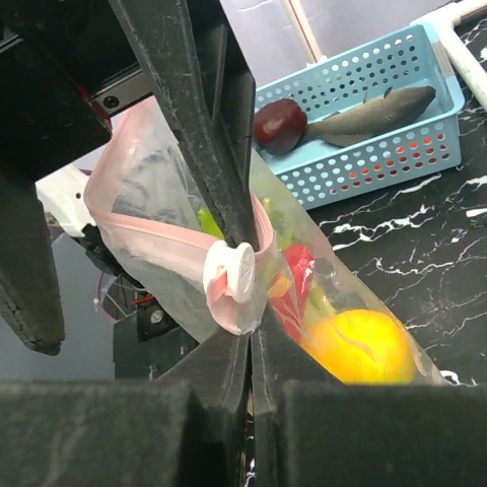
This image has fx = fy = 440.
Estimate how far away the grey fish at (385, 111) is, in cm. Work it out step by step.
Real span ≈ 16.6 cm
Endpoints: (318, 138), (436, 91)
Span in the image = √((436 − 318)² + (138 − 91)²) = 127 px
Distance from the camera = focal length × real span / span in the image = 440 × 16.6 / 127 = 57.5 cm
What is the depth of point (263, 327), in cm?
11.3
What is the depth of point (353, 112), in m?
0.608
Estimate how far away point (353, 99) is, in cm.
66.1
